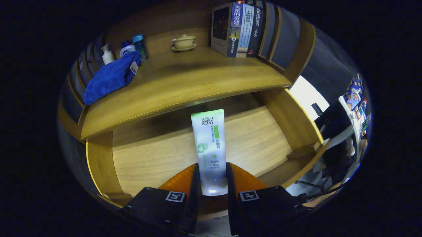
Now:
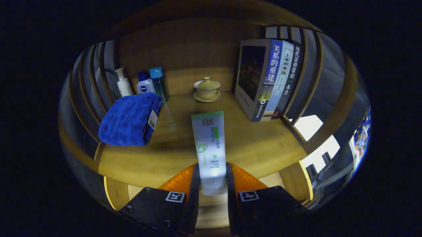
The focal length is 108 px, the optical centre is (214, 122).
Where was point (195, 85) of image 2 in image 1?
[172, 40]
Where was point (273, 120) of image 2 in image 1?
[249, 58]
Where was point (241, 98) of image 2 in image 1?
[216, 44]
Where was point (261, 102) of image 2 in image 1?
[233, 39]
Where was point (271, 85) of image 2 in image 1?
[238, 27]
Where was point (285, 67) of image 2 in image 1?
[248, 18]
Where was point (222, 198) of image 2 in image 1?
hidden
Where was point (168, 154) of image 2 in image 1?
[147, 84]
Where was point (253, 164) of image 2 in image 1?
[234, 79]
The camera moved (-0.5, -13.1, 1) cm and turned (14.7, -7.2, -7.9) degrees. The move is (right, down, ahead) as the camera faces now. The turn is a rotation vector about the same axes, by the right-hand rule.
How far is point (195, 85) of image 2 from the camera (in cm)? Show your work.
Match in image 1: (172, 40)
Lens distortion: too large to triangulate
Depth: about 32.4 cm
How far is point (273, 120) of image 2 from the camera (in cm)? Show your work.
Match in image 1: (249, 58)
Lens distortion: too large to triangulate
Depth: about 29.5 cm
